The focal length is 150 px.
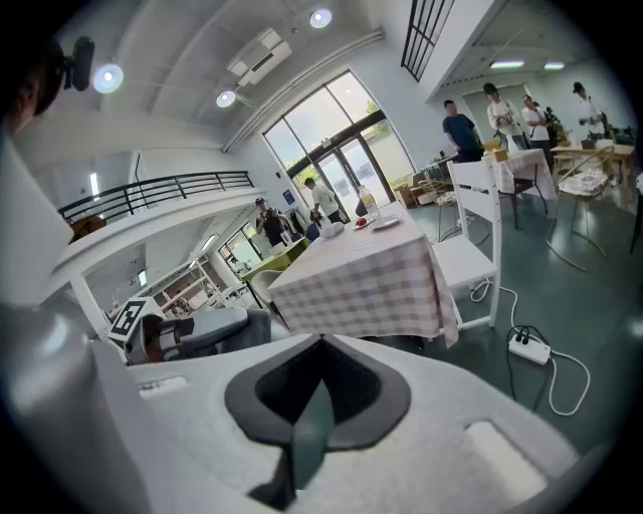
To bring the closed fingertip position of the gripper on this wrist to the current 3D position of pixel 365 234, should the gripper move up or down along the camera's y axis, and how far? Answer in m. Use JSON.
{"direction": "up", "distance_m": 0.154}

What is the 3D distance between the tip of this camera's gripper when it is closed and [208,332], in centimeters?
10.7

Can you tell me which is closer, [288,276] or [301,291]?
[301,291]

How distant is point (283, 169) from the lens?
4.464m

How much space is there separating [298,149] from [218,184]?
8.813ft

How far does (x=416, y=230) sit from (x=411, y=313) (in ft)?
0.923

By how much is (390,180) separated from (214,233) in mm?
6231

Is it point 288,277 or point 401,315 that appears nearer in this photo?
point 401,315

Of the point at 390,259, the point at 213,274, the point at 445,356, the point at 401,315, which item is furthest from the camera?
the point at 213,274

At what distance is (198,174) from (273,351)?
16.698ft

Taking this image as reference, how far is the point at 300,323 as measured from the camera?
717 millimetres

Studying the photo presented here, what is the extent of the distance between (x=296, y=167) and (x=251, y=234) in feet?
9.944

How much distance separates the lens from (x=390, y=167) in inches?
157.33

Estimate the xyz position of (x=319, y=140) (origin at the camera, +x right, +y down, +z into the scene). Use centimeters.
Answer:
(-8.4, -358.6, 398.0)

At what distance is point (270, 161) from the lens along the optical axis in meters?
4.361

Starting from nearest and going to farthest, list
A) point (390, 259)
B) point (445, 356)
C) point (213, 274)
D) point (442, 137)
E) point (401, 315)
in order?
point (390, 259)
point (401, 315)
point (445, 356)
point (442, 137)
point (213, 274)

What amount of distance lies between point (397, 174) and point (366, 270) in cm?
487.1

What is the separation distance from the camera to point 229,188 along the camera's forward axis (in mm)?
4029

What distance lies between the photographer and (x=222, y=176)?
3859mm

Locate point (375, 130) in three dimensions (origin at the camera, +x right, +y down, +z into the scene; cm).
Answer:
(156.5, -379.3, 361.9)

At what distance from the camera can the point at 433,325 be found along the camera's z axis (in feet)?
1.422

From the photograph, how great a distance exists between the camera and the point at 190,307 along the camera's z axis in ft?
7.420

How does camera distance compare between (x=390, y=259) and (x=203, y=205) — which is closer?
(x=390, y=259)

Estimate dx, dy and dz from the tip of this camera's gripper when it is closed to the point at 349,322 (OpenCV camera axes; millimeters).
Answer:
(116, 221, 489)

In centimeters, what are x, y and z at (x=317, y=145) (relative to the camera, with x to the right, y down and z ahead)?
(-14.7, -345.3, 406.1)

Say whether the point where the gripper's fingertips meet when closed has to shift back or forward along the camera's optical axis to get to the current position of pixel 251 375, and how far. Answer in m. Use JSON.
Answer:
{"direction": "back", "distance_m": 0.053}

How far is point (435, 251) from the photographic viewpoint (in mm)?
756
